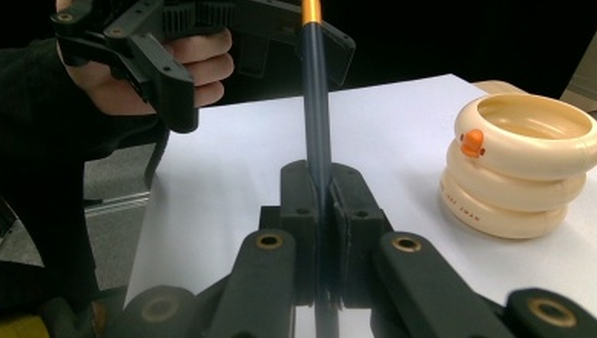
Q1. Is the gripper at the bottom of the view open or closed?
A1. Closed on a thin dark stick.

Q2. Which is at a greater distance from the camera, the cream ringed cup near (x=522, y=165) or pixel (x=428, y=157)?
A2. Pixel (x=428, y=157)

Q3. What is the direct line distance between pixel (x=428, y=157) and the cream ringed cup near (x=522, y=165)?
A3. 0.15 m

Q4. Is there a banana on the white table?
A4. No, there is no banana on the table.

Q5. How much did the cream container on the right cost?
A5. I can't tell its price from the photo.

